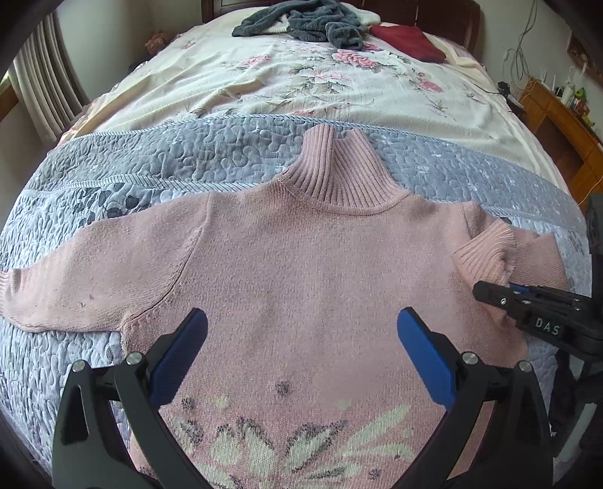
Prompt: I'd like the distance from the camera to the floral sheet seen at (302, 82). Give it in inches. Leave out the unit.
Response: 18

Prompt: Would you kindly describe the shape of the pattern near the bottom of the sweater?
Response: The pattern is shaped like leaves or petals spreading outward.

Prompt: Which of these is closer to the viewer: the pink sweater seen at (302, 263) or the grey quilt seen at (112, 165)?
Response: pink sweater

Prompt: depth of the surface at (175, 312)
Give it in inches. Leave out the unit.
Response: 8

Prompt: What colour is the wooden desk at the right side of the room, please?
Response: Orange-brown

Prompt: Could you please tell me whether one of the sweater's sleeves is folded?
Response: Yes, the sleeve on the right side of the photo is folded inward.

